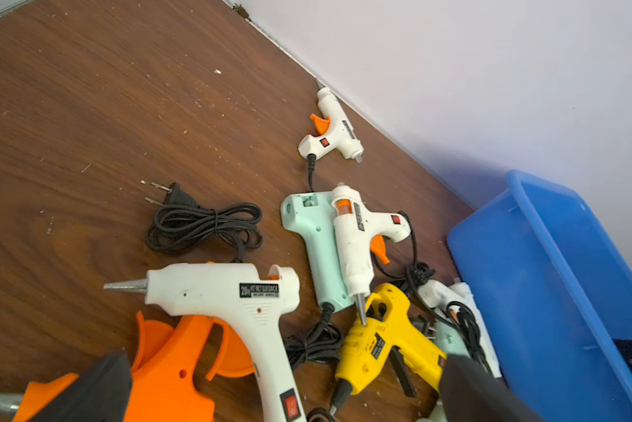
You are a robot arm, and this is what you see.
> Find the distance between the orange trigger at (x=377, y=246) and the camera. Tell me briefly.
I'd say 13.3 inches.
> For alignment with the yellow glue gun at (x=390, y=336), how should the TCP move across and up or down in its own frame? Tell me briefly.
It's 4.0 inches right and 6.7 inches down.
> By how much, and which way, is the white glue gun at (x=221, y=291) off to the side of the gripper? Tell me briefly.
My estimate is 1.4 inches left.
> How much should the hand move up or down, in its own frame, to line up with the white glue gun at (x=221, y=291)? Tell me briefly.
The gripper should go 2.7 inches down.
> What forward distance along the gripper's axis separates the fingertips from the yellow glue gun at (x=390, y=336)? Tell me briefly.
5.6 inches or so.
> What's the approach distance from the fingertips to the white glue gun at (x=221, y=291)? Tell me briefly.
Around 3.7 inches to go.
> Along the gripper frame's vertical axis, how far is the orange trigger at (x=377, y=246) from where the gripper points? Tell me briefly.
Go 5.0 inches down.
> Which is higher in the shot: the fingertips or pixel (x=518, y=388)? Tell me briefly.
The fingertips are higher in the shot.
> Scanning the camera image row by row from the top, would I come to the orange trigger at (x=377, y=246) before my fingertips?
Yes.
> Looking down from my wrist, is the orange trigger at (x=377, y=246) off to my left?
no
